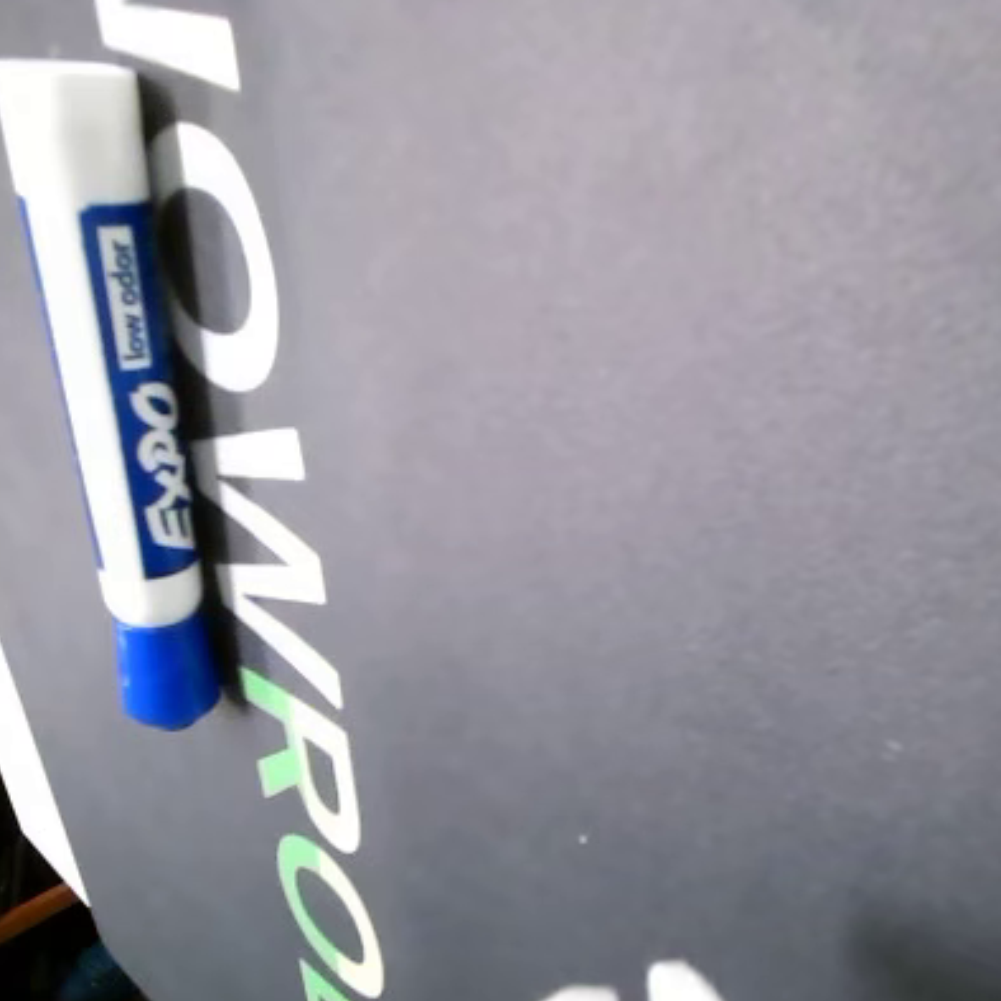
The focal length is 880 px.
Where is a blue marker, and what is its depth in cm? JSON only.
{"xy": [118, 392], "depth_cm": 14.3}
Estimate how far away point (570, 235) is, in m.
0.09
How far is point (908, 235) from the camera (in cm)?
6.8
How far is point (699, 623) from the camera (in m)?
0.10
